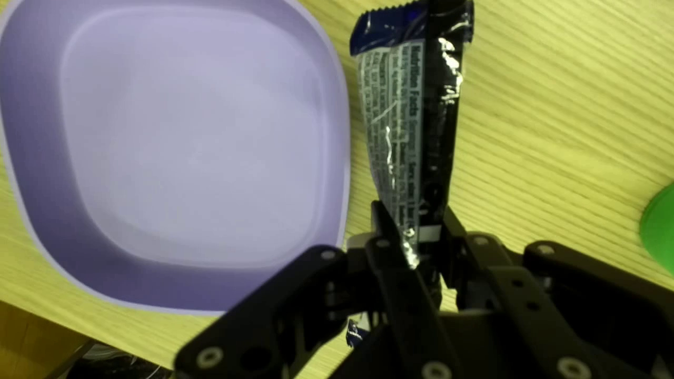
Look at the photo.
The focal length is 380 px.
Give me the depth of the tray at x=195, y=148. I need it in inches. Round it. 9 in
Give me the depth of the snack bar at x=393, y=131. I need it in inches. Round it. 6 in
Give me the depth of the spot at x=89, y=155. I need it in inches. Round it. 9 in
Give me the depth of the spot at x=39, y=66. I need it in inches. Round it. 8 in
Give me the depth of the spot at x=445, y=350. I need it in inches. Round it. 3 in
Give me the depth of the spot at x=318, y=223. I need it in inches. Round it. 9 in
